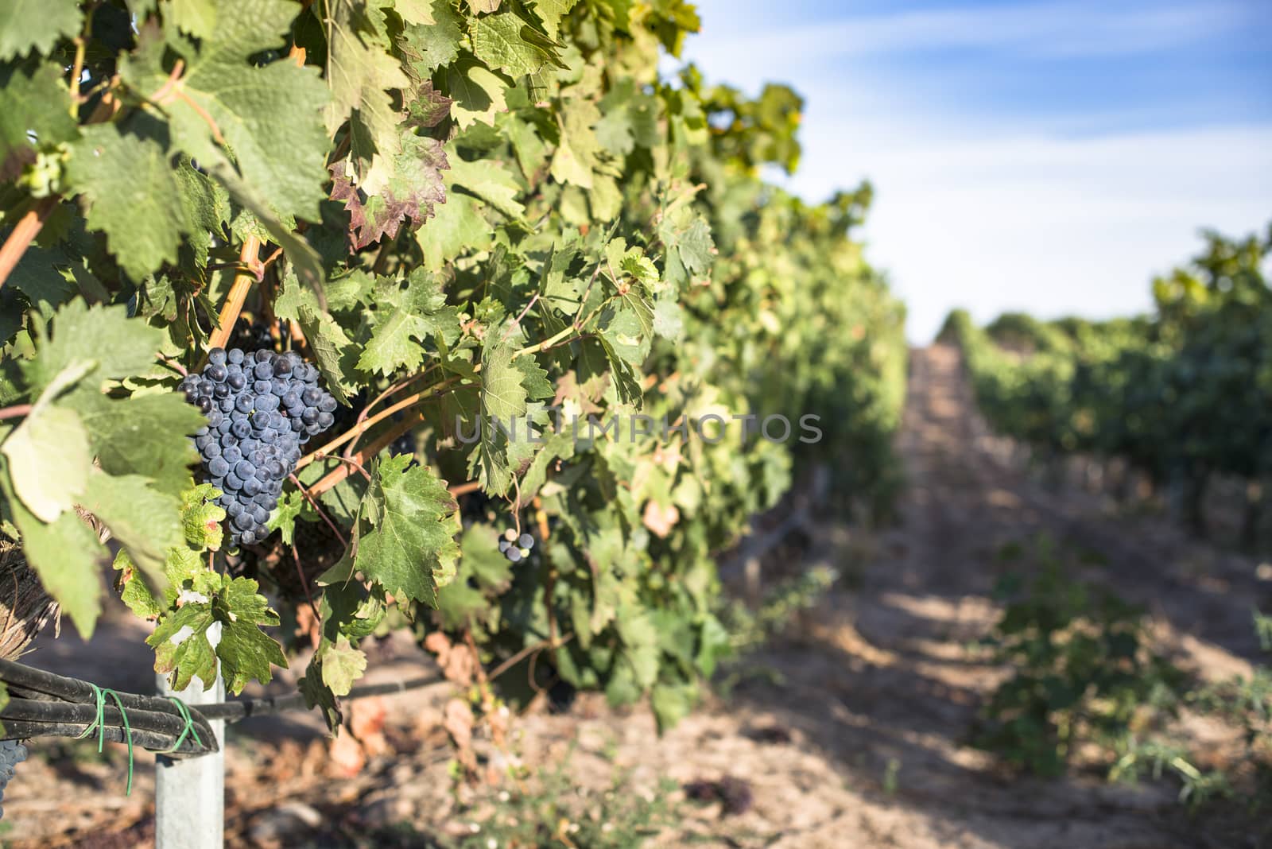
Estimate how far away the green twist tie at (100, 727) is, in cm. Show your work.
Endpoints: (90, 684), (128, 795)
Actual span ≈ 18.7 cm
Span in pixels = √((128 - 90)² + (795 - 684)²) = 117 px
Focal length ≈ 890 px
Depth = focal length · actual span / span in pixels = 890 · 18.7 / 117 = 142.2 cm
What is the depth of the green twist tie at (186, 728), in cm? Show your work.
Endpoints: (178, 698), (165, 755)
Actual span ≈ 10.4 cm
Span in pixels = √((178 - 165)² + (755 - 698)²) = 58 px
Depth = focal length · actual span / span in pixels = 890 · 10.4 / 58 = 159.6 cm
